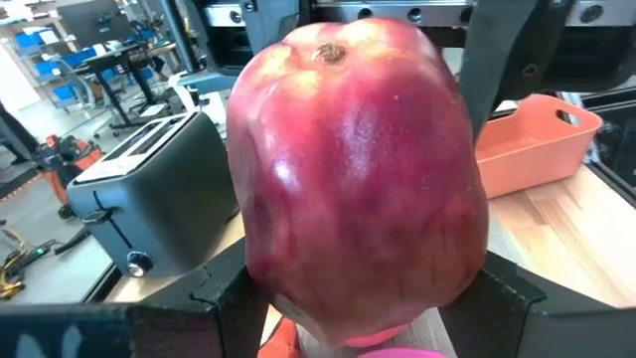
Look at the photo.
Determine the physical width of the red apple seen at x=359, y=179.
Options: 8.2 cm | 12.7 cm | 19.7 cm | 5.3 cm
5.3 cm
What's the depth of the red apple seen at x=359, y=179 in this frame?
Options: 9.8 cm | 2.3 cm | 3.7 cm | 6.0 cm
6.0 cm
